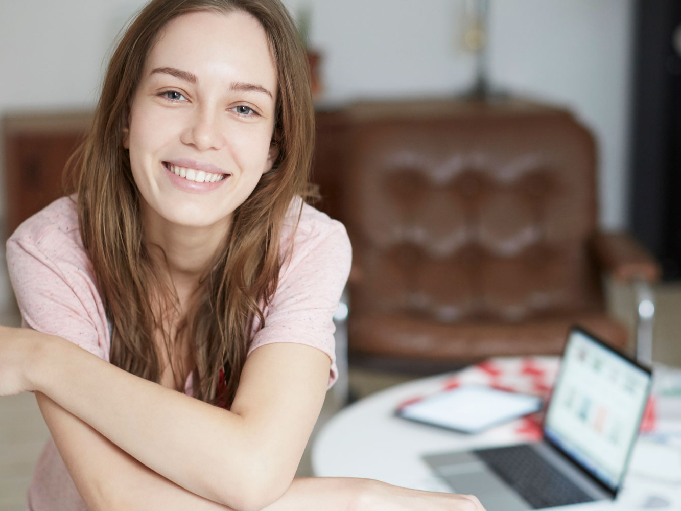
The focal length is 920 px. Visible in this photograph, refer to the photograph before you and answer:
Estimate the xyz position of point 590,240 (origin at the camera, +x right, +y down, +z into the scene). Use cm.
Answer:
(71, -4, 257)

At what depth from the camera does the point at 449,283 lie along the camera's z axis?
2624mm

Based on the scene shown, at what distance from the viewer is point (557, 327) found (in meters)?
2.26

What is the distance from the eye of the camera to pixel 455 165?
2.68 meters

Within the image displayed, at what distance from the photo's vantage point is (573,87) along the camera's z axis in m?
4.02

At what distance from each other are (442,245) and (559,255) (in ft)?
1.11

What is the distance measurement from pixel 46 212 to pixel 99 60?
2.81 m

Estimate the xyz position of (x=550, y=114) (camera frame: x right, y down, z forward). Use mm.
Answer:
(637, -428, 2752)

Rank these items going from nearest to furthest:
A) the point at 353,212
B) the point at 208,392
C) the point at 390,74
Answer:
1. the point at 208,392
2. the point at 353,212
3. the point at 390,74

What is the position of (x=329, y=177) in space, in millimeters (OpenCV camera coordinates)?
(-38, -279, 3298)

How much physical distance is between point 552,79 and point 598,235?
1637 mm

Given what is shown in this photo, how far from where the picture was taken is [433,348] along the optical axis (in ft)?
7.36

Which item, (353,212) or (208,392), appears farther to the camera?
(353,212)

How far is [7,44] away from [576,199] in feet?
7.56

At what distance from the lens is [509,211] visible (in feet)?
8.74

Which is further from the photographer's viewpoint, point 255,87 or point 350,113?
point 350,113

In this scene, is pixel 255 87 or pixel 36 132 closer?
pixel 255 87

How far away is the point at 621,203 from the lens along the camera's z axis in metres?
4.15

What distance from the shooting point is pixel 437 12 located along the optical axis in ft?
12.7

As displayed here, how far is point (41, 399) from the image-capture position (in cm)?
101

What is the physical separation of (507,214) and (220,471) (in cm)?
186

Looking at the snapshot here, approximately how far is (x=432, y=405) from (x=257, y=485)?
598mm

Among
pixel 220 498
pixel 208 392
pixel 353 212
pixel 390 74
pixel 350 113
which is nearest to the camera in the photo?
pixel 220 498
